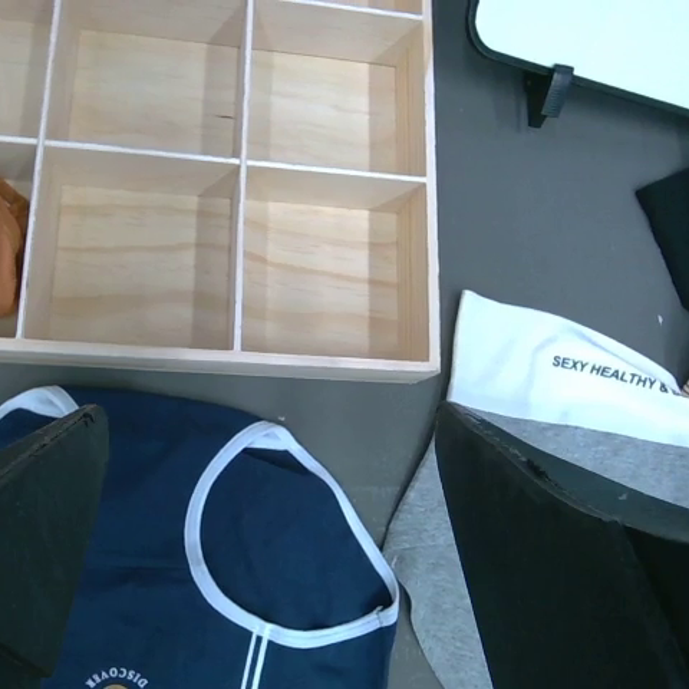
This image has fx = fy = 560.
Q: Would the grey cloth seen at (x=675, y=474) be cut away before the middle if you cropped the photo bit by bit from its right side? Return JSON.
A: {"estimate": "yes"}
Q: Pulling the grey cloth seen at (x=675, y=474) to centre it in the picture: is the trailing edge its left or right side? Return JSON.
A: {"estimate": "right"}
